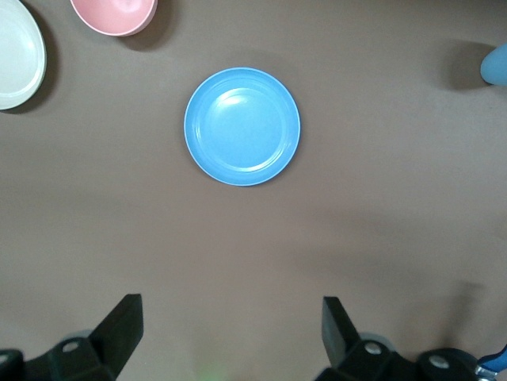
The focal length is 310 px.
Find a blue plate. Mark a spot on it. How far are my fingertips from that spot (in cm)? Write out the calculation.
Where the fingertips would meet: at (235, 303), depth: about 16.4 cm
Blue plate: at (242, 127), depth: about 54.0 cm
Forward = object depth - fingertip depth = 54.0 - 16.4 = 37.6 cm
Right of the fingertips: about -1.3 cm
Down from the fingertips: about -17.3 cm
Distance = sqrt(forward^2 + right^2 + down^2) = sqrt(37.6^2 + (-1.3)^2 + (-17.3)^2) = 41.4 cm
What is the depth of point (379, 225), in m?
0.57
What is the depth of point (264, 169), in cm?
54.9
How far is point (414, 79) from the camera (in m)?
0.51
